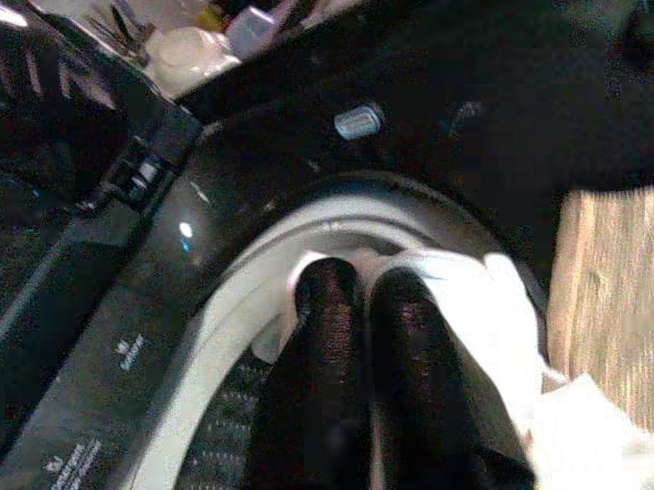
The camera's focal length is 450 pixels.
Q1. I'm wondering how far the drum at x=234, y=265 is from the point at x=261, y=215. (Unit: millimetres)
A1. They're about 70 millimetres apart.

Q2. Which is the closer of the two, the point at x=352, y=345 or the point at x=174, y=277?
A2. the point at x=352, y=345

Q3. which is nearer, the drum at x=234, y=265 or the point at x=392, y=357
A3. The point at x=392, y=357 is the nearer one.

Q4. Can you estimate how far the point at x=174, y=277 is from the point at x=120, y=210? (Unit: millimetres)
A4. 91 millimetres

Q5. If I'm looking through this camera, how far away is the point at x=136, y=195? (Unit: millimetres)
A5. That's 435 millimetres.

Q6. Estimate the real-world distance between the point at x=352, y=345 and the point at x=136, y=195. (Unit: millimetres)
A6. 415 millimetres or so.

